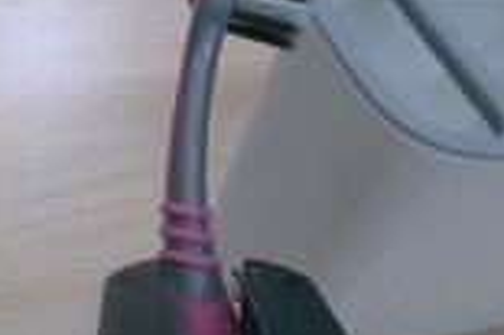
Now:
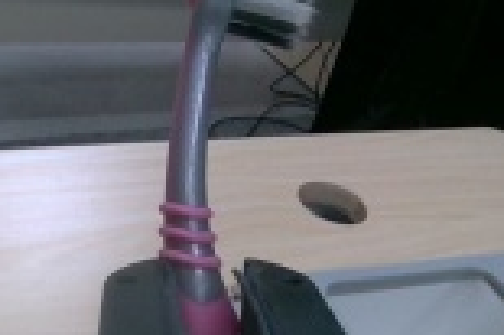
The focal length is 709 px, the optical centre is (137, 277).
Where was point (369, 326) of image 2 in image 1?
[443, 40]
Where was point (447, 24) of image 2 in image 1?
out of view
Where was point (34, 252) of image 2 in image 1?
out of view
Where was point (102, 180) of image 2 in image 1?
out of view
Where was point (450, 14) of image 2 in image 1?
out of view
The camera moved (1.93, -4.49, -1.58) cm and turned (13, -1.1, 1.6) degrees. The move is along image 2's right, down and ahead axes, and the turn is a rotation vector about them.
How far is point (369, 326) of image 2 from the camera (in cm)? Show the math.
Match in image 1: (443, 40)
Lens distortion: small
With the camera's turn undone = (443, 40) rotated by (-13, 1.1, -1.6) degrees = (440, 200)
Disparity in y = 200 - 326 = -126 px
Pixels from centre = 200 - 277 = -77 px
Depth = (focal length · move down - pixels from centre · move ahead) / disparity = (709 · (-4.49) - (-77) · (-1.58)) / (-126) = (-3183.41 - 121.66) / (-126) = -3305.07 / (-126) = 26.2 cm
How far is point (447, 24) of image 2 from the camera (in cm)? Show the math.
Match in image 1: out of view, so can't triangulate
Estimated depth ≈ 137.6 cm
